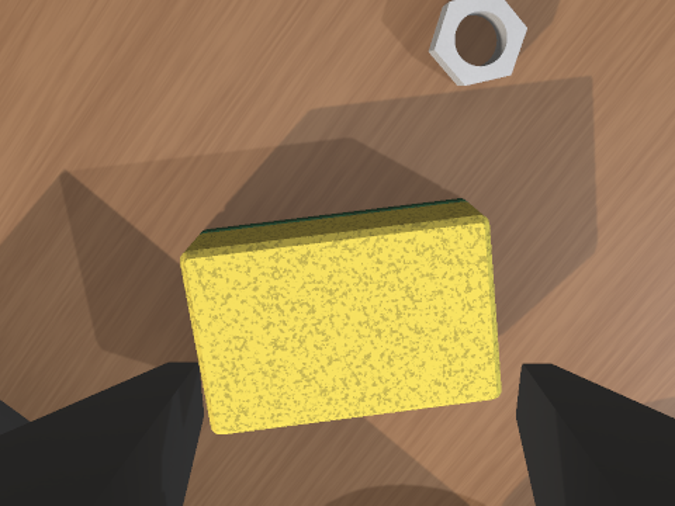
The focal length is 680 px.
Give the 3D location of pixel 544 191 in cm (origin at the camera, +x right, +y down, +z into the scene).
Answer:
(7.2, -2.1, 23.5)

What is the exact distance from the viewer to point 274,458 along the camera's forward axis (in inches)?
10.18

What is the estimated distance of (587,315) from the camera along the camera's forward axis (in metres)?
0.246

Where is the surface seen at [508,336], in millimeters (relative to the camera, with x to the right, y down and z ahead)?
(63, 31, 248)

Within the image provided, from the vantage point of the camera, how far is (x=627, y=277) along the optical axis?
0.243 metres

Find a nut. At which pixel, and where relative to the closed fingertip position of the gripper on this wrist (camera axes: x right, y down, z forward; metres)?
(504, 33), offset (0.048, -0.096, 0.078)

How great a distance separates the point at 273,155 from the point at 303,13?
0.153 feet

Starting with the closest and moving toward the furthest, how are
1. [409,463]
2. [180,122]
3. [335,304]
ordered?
[335,304]
[180,122]
[409,463]

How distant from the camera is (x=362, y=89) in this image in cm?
22.6

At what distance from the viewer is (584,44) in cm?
22.4

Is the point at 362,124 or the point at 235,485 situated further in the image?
the point at 235,485

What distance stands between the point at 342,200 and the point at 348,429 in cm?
8.7

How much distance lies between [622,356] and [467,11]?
13.7cm

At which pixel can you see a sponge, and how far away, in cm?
(343, 315), 20.9 cm

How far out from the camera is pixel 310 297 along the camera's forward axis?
8.15 inches

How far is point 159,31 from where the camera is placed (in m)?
0.222

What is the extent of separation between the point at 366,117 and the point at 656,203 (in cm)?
10.7

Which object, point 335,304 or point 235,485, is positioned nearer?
point 335,304

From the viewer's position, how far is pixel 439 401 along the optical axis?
21.6cm
